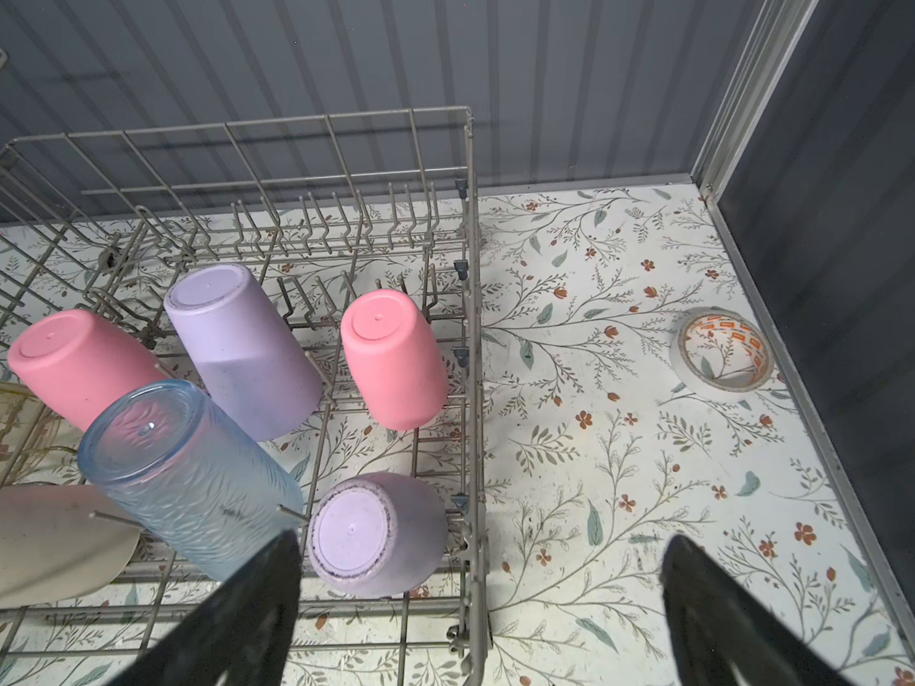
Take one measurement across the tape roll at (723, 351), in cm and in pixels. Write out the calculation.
Actual span ~ 8.1 cm
Edges: (713, 388), (731, 311)
Apparent span = sqrt((731 - 713)**2 + (388 - 311)**2) = 79 px
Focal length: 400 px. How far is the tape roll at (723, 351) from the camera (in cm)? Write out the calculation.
Distance from the camera = focal length * actual span / apparent span = 400 * 8.1 / 79 = 41.0 cm
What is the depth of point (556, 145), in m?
0.56
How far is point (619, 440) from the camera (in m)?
0.39
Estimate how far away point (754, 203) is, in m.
0.52
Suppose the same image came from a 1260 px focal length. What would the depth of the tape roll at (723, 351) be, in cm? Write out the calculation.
Distance from the camera = focal length * actual span / apparent span = 1260 * 8.1 / 79 = 129.2 cm
